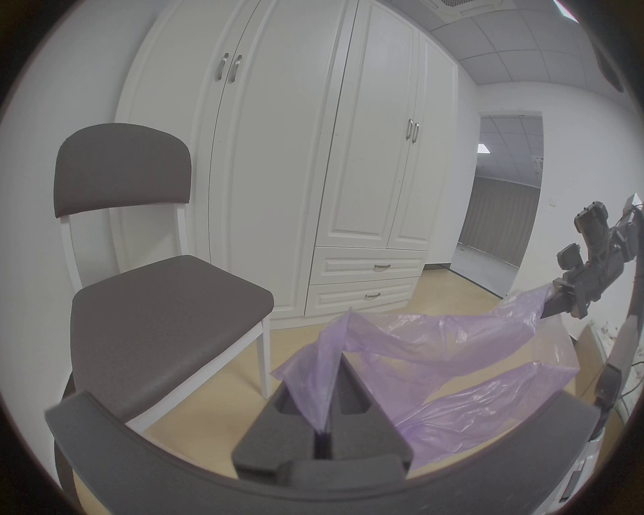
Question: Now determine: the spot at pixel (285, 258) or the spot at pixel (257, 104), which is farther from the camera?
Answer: spot at pixel (285, 258)

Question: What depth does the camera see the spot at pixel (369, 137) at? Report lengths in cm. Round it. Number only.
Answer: 60

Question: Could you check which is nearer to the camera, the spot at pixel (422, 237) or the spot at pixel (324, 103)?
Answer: spot at pixel (324, 103)

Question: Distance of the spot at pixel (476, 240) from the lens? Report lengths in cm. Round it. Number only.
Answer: 487

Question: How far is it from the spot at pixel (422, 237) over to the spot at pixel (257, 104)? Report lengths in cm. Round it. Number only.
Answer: 104

